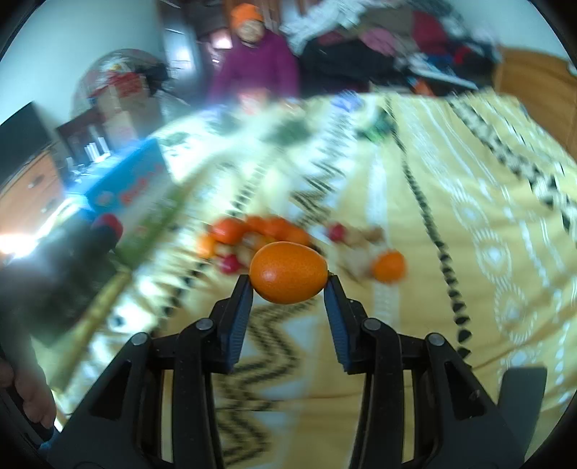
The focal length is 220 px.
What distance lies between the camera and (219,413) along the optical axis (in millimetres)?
140

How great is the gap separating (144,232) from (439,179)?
54.2 centimetres

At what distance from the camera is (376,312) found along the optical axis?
204mm

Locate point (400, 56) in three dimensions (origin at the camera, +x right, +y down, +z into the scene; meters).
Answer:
(0.667, -1.001, 0.846)

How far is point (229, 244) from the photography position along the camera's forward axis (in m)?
0.294

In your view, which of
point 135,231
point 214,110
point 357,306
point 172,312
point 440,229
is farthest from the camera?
point 214,110

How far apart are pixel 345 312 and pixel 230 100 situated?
1469mm

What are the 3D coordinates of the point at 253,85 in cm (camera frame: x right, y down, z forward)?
(-19.0, -88.0, 113.8)

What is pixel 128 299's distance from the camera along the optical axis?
0.243m

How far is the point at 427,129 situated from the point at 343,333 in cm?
75.0

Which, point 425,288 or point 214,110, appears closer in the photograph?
point 425,288

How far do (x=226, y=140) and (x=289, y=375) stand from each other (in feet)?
2.146

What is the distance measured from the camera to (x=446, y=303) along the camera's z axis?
177 mm

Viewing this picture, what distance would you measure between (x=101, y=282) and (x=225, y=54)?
4.671ft

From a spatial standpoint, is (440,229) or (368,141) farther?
(368,141)

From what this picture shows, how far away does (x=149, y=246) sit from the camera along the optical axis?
322 mm

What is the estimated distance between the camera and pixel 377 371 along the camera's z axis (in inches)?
2.04

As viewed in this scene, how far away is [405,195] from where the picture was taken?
332mm

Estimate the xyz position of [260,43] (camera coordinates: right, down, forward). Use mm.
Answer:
(-141, -1093, 955)

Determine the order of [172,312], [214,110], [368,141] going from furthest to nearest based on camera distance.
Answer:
1. [214,110]
2. [368,141]
3. [172,312]

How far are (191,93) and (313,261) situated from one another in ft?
8.715

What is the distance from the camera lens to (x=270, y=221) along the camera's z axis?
0.308m
